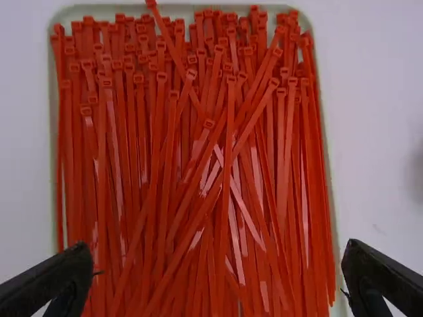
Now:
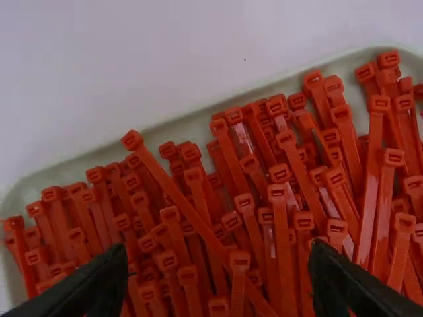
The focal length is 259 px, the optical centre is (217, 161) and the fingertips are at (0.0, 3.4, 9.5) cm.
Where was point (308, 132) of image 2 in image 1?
[244, 35]
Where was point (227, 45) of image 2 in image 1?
out of view
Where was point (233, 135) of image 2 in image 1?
[205, 23]
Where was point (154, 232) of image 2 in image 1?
[148, 54]
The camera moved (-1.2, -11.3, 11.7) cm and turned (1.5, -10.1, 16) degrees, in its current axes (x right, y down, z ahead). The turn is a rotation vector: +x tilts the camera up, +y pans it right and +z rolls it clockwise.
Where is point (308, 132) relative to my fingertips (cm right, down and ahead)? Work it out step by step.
Same point in image 1: (244, 35)
Lens distortion: small
With the camera's turn undone = (244, 35) rotated by (-1.5, 10.1, -16) degrees = (254, 32)
Parallax in y = 32 - 132 = -100 px
Pixels from centre = 32 - 161 = -129 px
Depth = (focal length * move down - pixels from centre * move ahead) / parallax = (259 * (-11.3) - (-129) * 11.7) / (-100) = (-2926.7 - (-1509.3)) / (-100) = -1417.4 / (-100) = 14.2 cm
Right of the camera = (x - centre x) * depth / focal length = (308 - 217) * 14.2 / 259 = 5.0 cm
Down from the camera = (y - centre y) * depth / focal length = (132 - 161) * 14.2 / 259 = -1.6 cm
From the fingertips = (right, down, depth) - fingertips = (5.0, -1.6, 14.2) - (0.0, 3.4, 9.5) = (5.0, -5.0, 4.7) cm
Is that point where the fingertips would close? no
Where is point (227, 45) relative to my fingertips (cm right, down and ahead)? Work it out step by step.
Same point in image 1: out of view, so can't triangulate
Depth ≈ 16.4 cm
Right of the camera = (x - centre x) * depth / focal length = (227 - 217) * 16.4 / 259 = 0.6 cm
Down from the camera = (y - centre y) * depth / focal length = (45 - 161) * 16.4 / 259 = -7.3 cm
From the fingertips = (right, down, depth) - fingertips = (0.6, -7.3, 16.4) - (0.0, 3.4, 9.5) = (0.6, -10.7, 6.9) cm
Is that point where the fingertips would close? no
